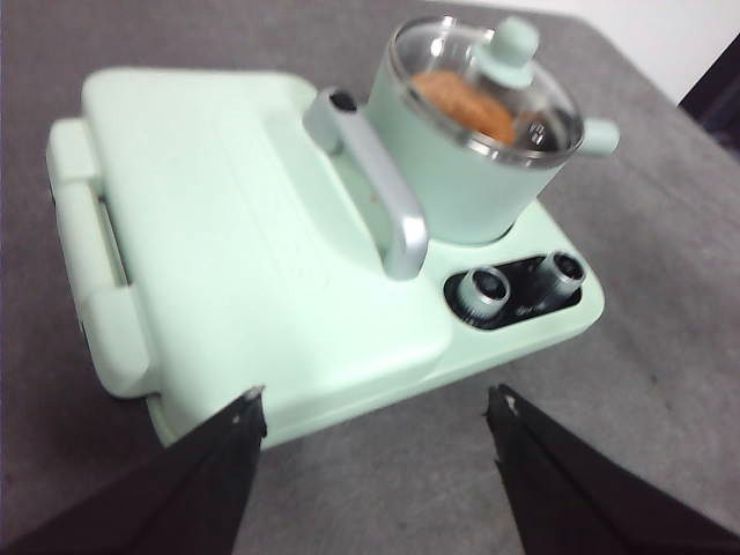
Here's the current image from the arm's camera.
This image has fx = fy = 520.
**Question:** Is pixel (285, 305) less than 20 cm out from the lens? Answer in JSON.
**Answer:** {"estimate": false}

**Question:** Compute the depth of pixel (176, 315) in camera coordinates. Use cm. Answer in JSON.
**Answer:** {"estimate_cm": 26}

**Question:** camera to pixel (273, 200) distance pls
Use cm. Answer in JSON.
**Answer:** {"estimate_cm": 33}

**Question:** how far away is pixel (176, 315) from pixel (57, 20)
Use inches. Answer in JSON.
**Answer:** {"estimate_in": 16}

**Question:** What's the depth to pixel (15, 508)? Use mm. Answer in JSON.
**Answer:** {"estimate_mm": 261}

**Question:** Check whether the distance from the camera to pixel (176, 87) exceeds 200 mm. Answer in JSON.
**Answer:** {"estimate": true}

